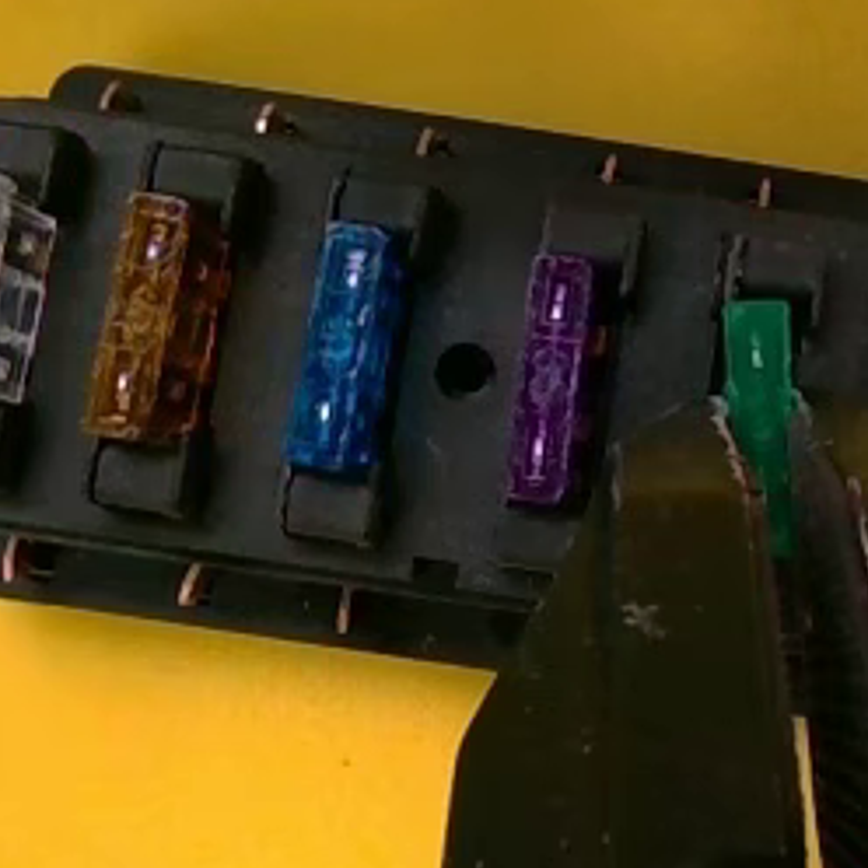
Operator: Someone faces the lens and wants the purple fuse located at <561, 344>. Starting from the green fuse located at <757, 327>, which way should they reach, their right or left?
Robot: right
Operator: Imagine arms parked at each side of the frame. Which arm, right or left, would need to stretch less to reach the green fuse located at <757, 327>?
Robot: right
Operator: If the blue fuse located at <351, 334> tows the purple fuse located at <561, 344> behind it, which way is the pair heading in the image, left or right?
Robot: left
